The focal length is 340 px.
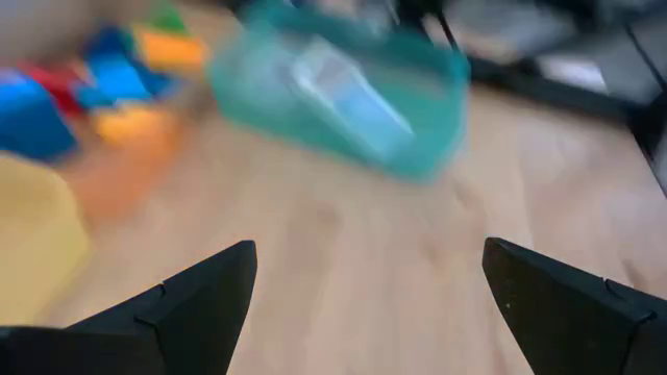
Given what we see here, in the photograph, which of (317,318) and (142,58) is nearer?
(317,318)

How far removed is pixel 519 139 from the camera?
42.0 cm

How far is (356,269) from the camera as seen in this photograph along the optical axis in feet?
0.898

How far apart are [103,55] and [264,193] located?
0.241 metres

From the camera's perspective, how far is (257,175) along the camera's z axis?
1.041 ft

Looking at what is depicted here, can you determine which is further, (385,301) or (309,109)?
(309,109)

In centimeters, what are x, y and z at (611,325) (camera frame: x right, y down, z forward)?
(5.1, 2.5, 6.2)

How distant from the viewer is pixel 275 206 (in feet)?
0.980

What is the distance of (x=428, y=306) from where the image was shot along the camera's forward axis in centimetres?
26.3

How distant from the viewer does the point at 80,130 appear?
0.317 metres

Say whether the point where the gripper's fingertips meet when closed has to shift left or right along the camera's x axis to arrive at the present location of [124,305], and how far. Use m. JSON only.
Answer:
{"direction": "left", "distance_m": 0.052}

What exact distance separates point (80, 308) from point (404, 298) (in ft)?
0.747

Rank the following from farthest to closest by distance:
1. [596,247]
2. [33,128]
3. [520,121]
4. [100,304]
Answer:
[520,121], [596,247], [33,128], [100,304]

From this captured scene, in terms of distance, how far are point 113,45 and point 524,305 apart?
45.1 centimetres

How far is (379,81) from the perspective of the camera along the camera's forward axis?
1.458ft

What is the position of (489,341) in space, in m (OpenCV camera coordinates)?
(0.115, 0.113, 0.253)

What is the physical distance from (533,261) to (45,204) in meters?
0.294

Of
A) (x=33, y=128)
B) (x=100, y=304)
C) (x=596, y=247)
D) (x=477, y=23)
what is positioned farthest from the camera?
(x=477, y=23)

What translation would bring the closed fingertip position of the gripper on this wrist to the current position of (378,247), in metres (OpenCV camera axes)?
(0.026, 0.029, 0.180)

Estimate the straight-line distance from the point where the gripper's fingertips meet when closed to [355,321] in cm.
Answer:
15.8

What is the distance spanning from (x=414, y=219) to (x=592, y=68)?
0.483 meters

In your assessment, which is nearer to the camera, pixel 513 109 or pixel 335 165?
pixel 335 165

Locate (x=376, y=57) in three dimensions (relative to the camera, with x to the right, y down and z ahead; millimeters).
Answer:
(53, -176, 444)

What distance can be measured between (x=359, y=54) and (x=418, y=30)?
0.100 m

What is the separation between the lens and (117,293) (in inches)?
9.13

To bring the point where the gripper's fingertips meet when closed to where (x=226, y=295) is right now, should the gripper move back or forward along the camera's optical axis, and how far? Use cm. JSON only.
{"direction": "back", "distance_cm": 2.4}

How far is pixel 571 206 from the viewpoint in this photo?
35.9 cm
